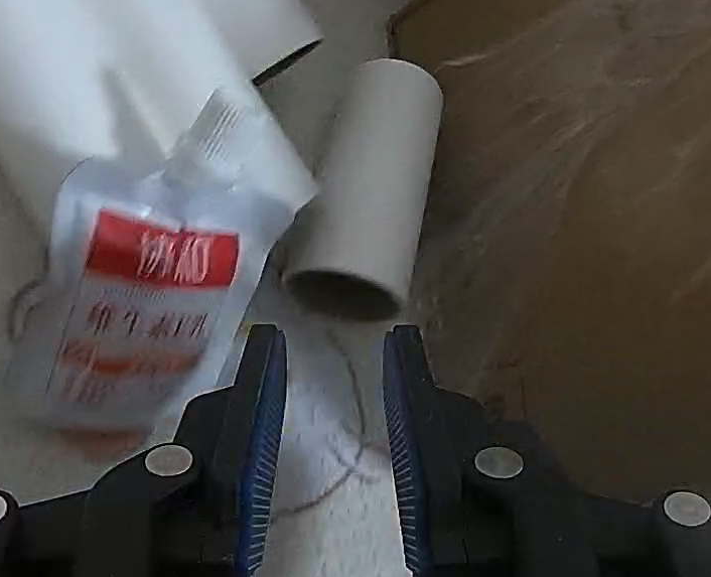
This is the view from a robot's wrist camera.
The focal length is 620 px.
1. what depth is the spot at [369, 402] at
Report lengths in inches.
Maybe 9.6 in.
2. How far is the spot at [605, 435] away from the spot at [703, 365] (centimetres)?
Roughly 4.4 cm.
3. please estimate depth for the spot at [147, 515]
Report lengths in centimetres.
Maybe 7.2 cm.
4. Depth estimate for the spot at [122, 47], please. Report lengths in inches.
Somewhere near 6.3 in.
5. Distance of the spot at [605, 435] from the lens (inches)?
Somewhere near 8.0 in.
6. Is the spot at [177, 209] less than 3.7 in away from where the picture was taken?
no
